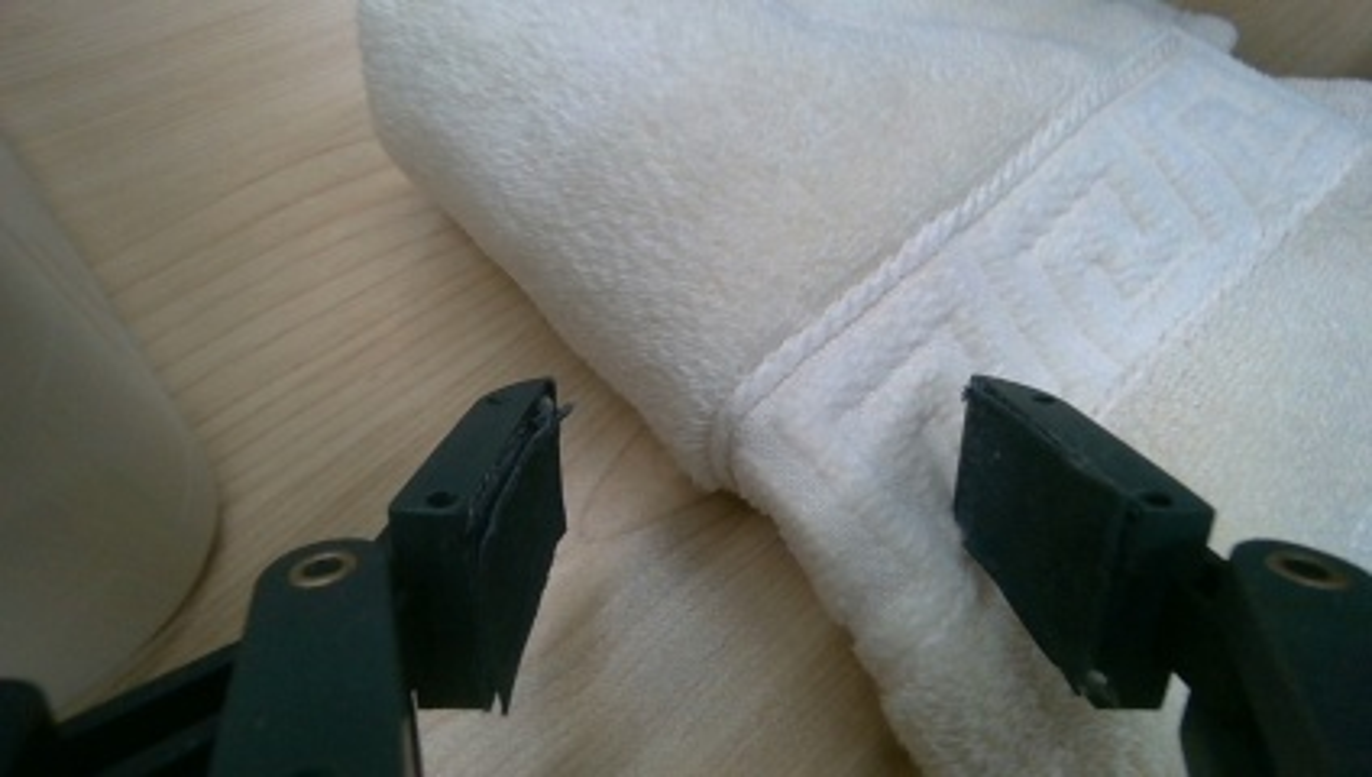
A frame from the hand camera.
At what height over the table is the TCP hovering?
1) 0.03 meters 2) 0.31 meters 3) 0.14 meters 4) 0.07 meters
1) 0.03 meters
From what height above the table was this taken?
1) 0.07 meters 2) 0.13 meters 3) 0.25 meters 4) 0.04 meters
2) 0.13 meters
